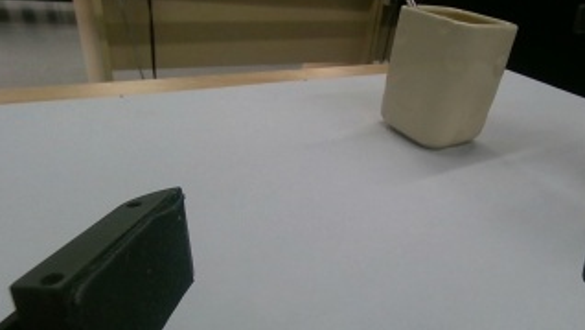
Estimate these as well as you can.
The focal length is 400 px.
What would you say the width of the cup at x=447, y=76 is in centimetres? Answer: Approx. 9.8 cm.
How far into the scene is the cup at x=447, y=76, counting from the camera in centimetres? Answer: Approx. 31.7 cm.
